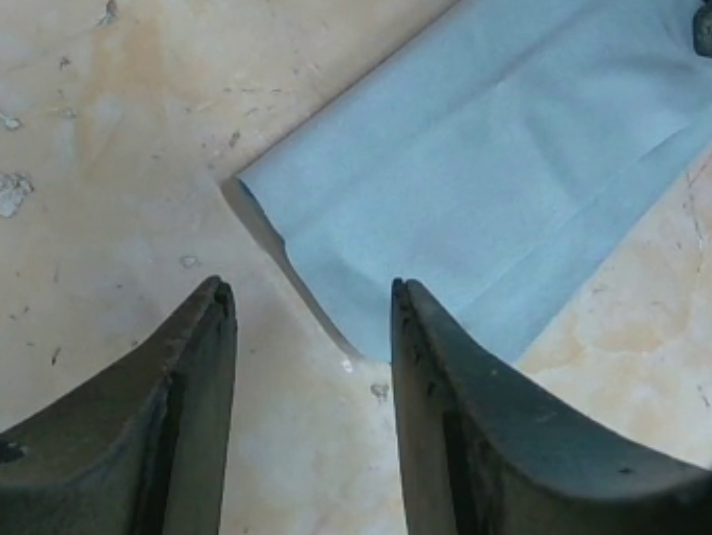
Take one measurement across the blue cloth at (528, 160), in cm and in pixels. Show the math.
Actual size: about 7.3 cm
Endpoints: (426, 29), (605, 259)
Size in pixels = sqrt((605 - 426)^2 + (259 - 29)^2) = 291 px
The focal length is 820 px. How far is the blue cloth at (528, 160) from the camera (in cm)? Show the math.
Depth = focal length * actual size / size in pixels = 820 * 7.3 / 291 = 20.6 cm
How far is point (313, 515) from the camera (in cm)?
17.4
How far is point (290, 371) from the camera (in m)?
0.18
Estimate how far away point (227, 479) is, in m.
0.17
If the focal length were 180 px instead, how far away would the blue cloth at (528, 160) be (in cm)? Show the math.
Depth = focal length * actual size / size in pixels = 180 * 7.3 / 291 = 4.5 cm
